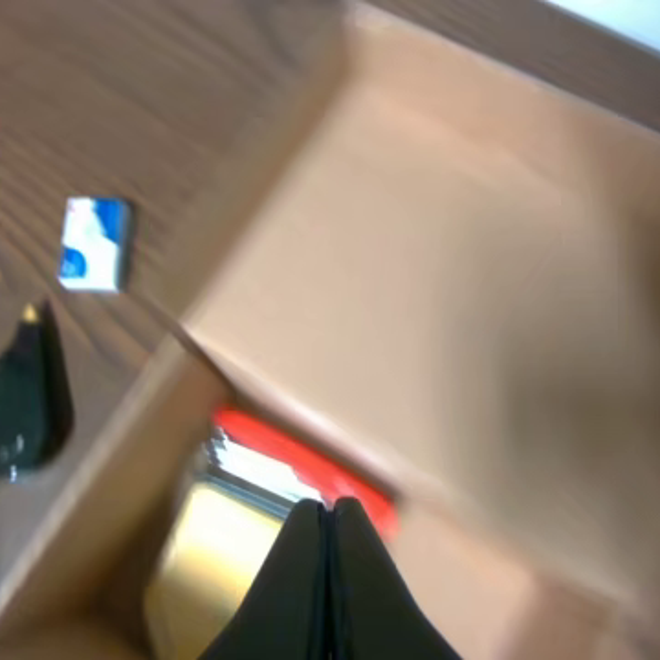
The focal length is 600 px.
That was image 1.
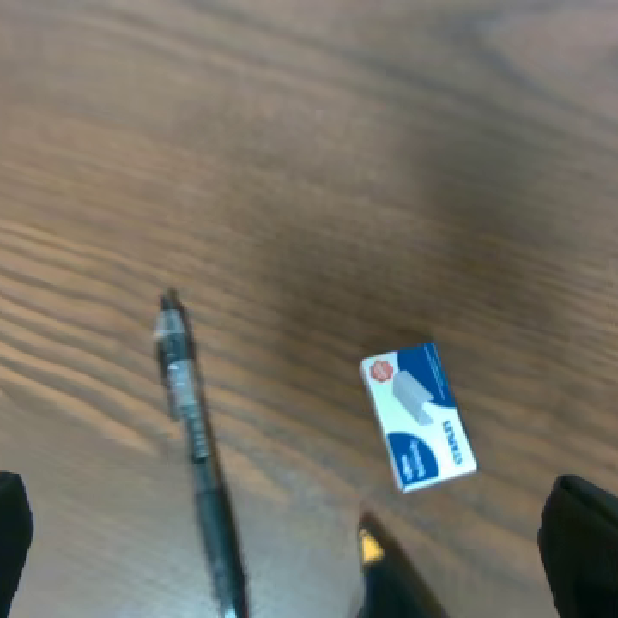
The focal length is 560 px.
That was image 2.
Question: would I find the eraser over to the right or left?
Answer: right

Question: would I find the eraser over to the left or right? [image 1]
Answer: left

